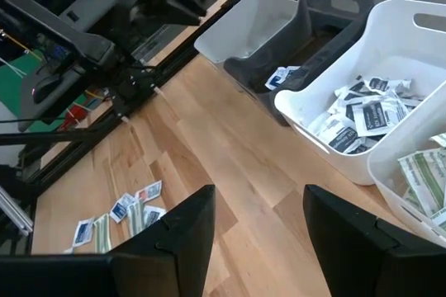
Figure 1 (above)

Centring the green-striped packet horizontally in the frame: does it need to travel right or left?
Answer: left
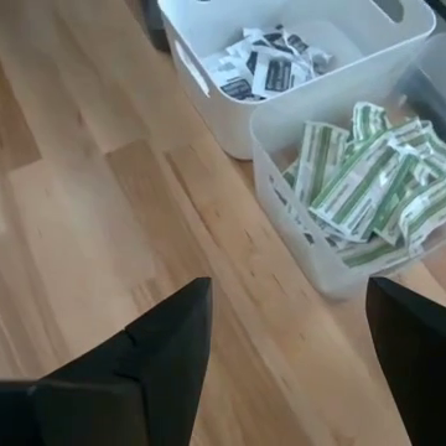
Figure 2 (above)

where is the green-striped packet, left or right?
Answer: right
